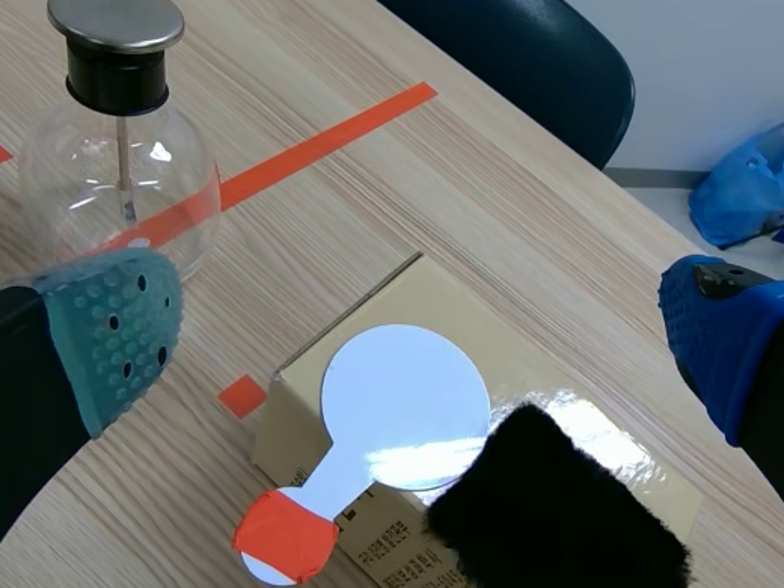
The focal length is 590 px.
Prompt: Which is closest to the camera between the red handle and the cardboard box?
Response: The red handle

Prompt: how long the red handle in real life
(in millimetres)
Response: 31 millimeters

